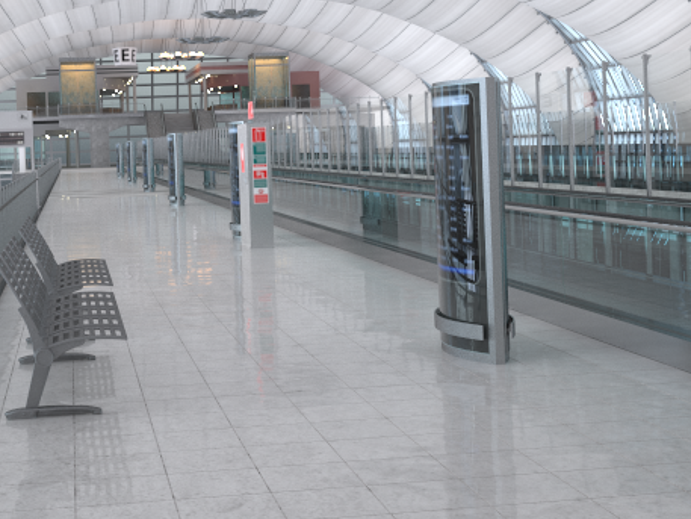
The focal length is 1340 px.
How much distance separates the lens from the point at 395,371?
8.79m

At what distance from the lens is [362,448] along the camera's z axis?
663cm

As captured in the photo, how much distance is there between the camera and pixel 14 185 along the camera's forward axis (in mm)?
21008

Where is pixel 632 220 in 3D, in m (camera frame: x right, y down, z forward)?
(1.95, -0.28, 9.32)

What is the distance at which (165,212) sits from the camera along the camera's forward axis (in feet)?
102

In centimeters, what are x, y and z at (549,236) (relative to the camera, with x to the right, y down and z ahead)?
(164, -19, 1101)

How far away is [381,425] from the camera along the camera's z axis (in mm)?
7141

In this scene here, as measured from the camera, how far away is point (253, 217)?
19.4 meters

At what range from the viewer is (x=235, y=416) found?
7465 millimetres

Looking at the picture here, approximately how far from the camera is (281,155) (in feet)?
111

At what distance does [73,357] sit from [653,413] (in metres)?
4.23

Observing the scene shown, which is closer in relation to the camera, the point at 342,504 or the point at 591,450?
the point at 342,504

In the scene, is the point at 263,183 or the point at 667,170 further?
the point at 263,183

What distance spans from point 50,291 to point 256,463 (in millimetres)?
4418

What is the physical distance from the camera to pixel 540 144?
1546cm

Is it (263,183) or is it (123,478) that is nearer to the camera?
(123,478)

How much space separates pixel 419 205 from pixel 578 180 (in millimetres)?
1753

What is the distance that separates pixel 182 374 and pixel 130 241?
1318 centimetres

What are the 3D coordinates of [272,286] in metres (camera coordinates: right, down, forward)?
(-0.77, 0.28, 14.16)

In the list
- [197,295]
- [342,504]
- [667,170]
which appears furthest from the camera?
[197,295]

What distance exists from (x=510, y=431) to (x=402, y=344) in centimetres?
305

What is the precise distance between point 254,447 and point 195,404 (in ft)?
3.93

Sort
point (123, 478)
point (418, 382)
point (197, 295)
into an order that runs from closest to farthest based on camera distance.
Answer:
1. point (123, 478)
2. point (418, 382)
3. point (197, 295)
